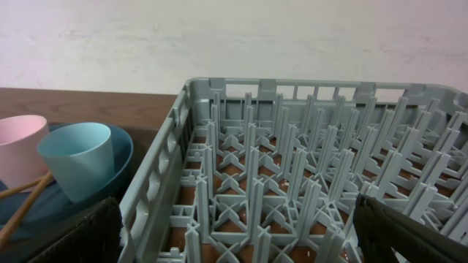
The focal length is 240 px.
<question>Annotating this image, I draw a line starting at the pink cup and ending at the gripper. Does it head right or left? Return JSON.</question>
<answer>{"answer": "right"}</answer>
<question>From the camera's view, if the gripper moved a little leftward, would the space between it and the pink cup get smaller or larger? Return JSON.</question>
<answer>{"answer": "smaller"}</answer>
